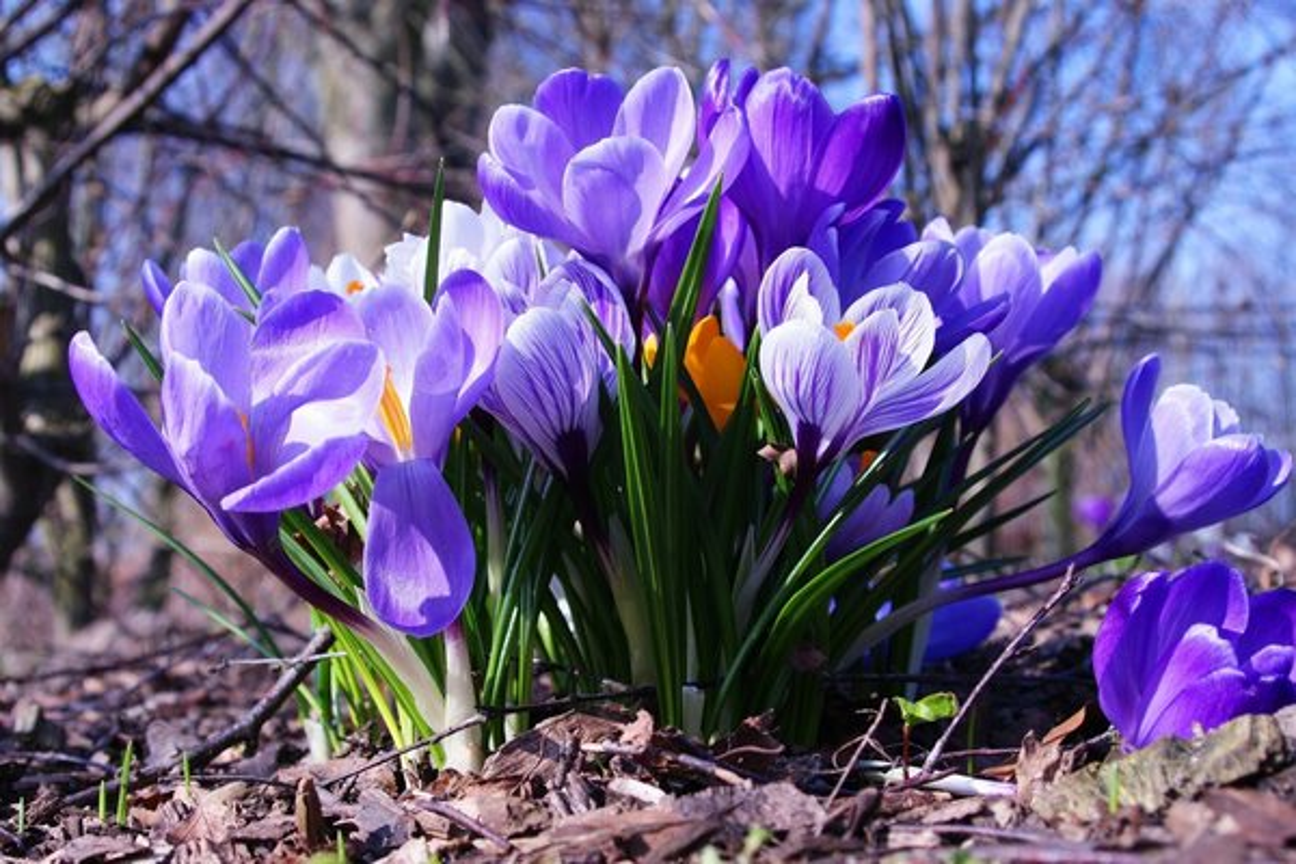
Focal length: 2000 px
which nearer the clump of crocus flowers or the small branch on ground seen at (232, 733): the clump of crocus flowers
depth to the spot at pixel (510, 160): 42.6 cm
the crocus flower seen at (1161, 484) z-depth: 44.0 cm
the green leaf seen at (435, 236) observed depth: 42.8 cm
the spot at pixel (1061, 307) depth from viewpoint: 46.7 cm
the purple petal seen at (417, 549) camera depth: 39.0 cm
the spot at pixel (348, 385) observed depth: 38.6 cm
the spot at pixel (1264, 478) depth estimate: 43.4 cm
